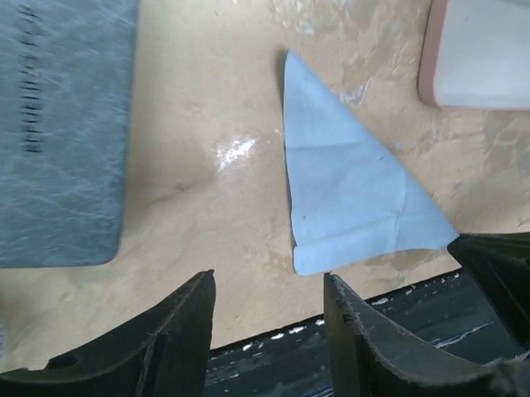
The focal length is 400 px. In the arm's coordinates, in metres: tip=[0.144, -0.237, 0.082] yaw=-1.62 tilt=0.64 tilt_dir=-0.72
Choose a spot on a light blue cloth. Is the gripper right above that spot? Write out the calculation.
Light blue cloth: at (366, 215)
Going straight down, the gripper lands at: (215, 216)
Offset right in the image ≈ 0.098 m
Offset up in the image ≈ -0.014 m
Image right, in the arm's axes = (cos(yaw), sin(yaw)) = (cos(-1.62), sin(-1.62)) = (-0.049, -0.999)
Image up, in the arm's axes = (-sin(yaw), cos(yaw)) = (0.999, -0.049)
Move = offset right × image right + offset up × image up = 0.098 × (-0.049, -0.999) + (-0.014) × (0.999, -0.049) = (-0.019, -0.097) m
Target = tip + move = (0.144, -0.237) + (-0.019, -0.097) = (0.125, -0.334) m
Distance to move = √((-0.019)² + (-0.097)²) = 0.099 m
Lined up (within 0.02 m)? 0.099 ≥ 0.02, so no
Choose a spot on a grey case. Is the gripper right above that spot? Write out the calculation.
Grey case: at (11, 57)
Going straight down, the gripper lands at: (215, 216)
Offset right in the image ≈ -0.071 m
Offset up in the image ≈ 0.077 m
Image right, in the arm's axes = (cos(yaw), sin(yaw)) = (cos(-1.62), sin(-1.62)) = (-0.049, -0.999)
Image up, in the arm's axes = (-sin(yaw), cos(yaw)) = (0.999, -0.049)
Move = offset right × image right + offset up × image up = -0.071 × (-0.049, -0.999) + 0.077 × (0.999, -0.049) = (0.080, 0.067) m
Target = tip + move = (0.144, -0.237) + (0.080, 0.067) = (0.224, -0.170) m
Distance to move = √(0.080² + 0.067²) = 0.104 m
Lined up (within 0.02 m)? 0.104 ≥ 0.02, so no
